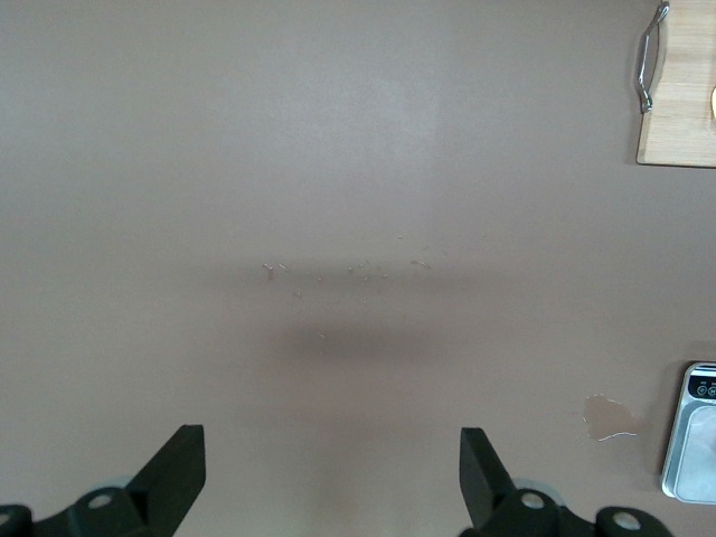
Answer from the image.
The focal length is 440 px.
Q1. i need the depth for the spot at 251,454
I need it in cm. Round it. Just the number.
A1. 62

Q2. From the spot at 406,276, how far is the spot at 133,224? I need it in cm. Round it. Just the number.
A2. 36

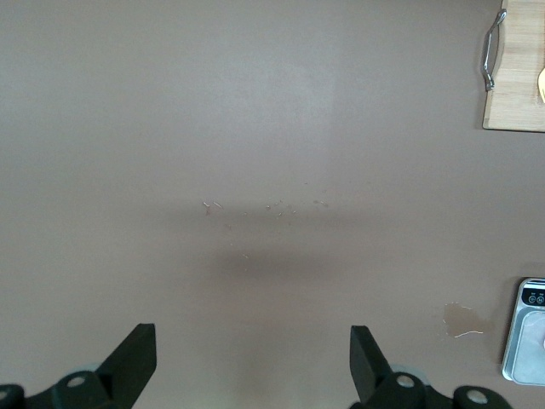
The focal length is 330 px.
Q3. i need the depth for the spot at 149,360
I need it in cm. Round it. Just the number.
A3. 15

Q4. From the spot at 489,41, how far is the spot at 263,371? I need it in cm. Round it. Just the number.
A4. 69

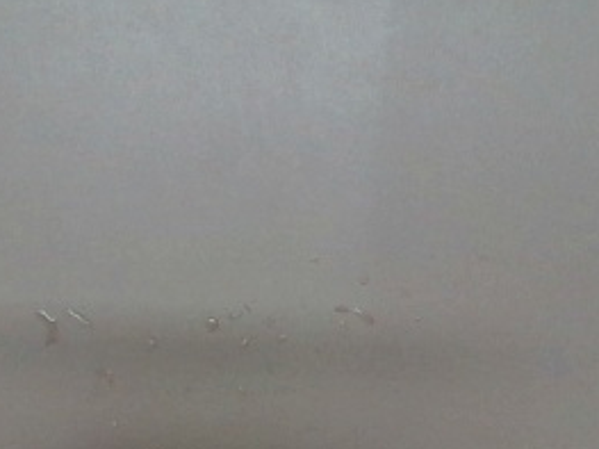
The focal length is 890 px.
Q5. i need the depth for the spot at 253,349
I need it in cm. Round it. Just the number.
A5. 57

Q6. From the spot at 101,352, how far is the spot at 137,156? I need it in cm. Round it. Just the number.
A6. 13

